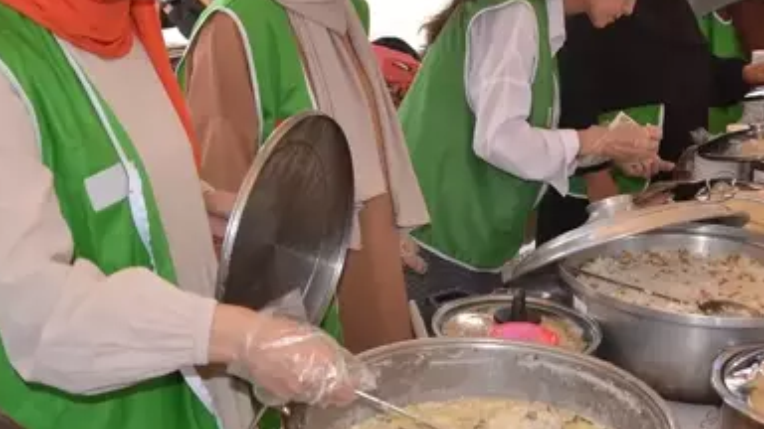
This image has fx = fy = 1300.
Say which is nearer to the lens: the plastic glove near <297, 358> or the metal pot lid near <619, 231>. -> The plastic glove.
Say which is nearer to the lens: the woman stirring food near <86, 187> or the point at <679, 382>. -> The woman stirring food near <86, 187>.
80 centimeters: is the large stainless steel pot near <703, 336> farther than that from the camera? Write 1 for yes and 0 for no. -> 1
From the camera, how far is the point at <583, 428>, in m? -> The depth is 1.623 meters.
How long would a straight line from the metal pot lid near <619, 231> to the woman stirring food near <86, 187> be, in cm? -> My estimate is 72.0 centimeters.
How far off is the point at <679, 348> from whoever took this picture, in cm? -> Maybe 176.6 centimeters.
